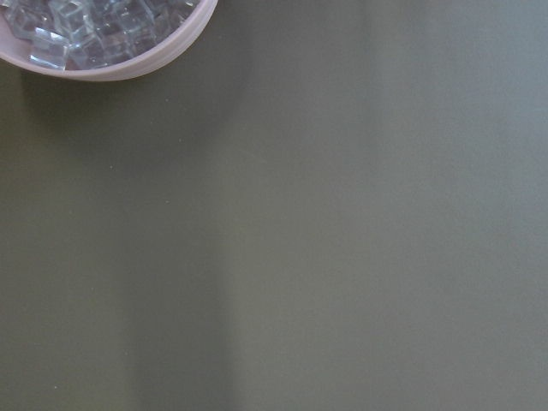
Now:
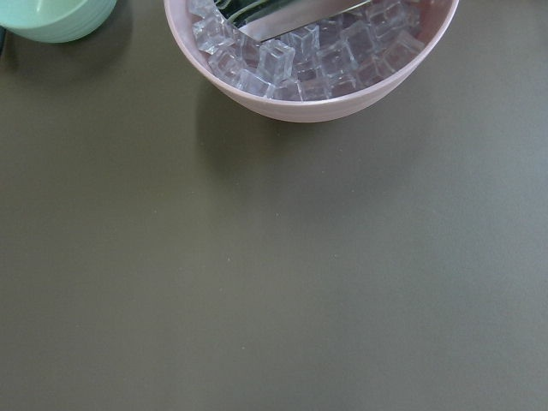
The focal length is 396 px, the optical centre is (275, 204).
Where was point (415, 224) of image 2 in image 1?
[237, 168]
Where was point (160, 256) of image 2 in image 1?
[4, 215]
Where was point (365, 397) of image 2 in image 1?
[199, 318]
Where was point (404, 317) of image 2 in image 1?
[229, 250]
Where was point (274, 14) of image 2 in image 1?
out of view
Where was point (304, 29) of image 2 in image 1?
out of view
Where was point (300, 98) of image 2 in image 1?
[104, 59]
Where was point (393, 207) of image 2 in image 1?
[217, 153]
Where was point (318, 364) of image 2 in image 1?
[158, 296]
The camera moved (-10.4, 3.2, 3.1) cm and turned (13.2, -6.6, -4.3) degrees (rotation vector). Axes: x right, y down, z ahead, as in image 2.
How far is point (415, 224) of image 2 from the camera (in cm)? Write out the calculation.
In image 1: (237, 168)
Lens distortion: small
Corrected for the turn = (237, 168) rotated by (-13.2, 6.6, 4.3) degrees = (282, 259)
Shift in x = 282 - 415 = -133 px
Pixels from centre = 282 - 275 = 7 px
Depth = (focal length * move right - pixels from centre * move ahead) / shift = (396 * (-10.4) - 7 * 3.1) / (-133) = (-4118.4 - 21.7) / (-133) = -4140.1 / (-133) = 31.1 cm
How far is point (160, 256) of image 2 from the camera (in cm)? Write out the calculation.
In image 1: (4, 215)
Lens distortion: small
Corrected for the turn = (4, 215) rotated by (-13.2, 6.6, 4.3) degrees = (57, 286)
Shift in x = 57 - 160 = -103 px
Pixels from centre = 57 - 275 = -218 px
Depth = (focal length * move right - pixels from centre * move ahead) / shift = (396 * (-10.4) - (-218) * 3.1) / (-103) = (-4118.4 - (-675.8)) / (-103) = -3442.6 / (-103) = 33.4 cm
